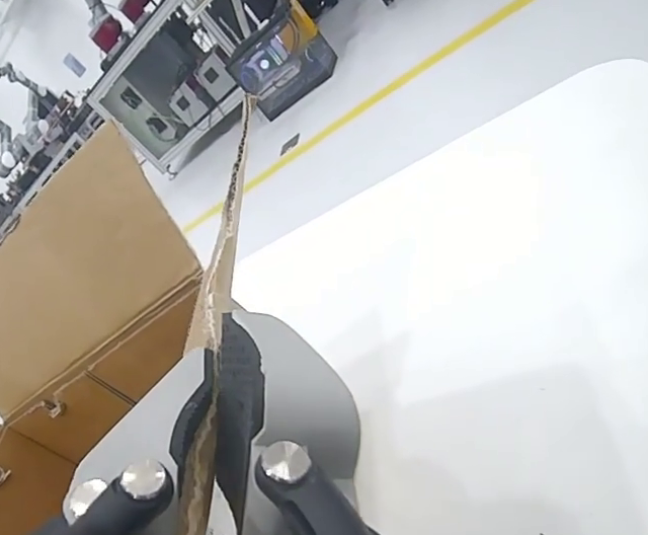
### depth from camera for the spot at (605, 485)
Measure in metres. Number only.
0.245

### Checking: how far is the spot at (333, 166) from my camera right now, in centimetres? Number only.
214.1

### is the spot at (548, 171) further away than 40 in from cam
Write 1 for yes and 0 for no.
0

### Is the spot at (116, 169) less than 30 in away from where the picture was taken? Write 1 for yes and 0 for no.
1

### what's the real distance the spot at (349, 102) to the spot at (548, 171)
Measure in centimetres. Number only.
216.4

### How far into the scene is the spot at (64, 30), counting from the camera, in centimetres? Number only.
592.9

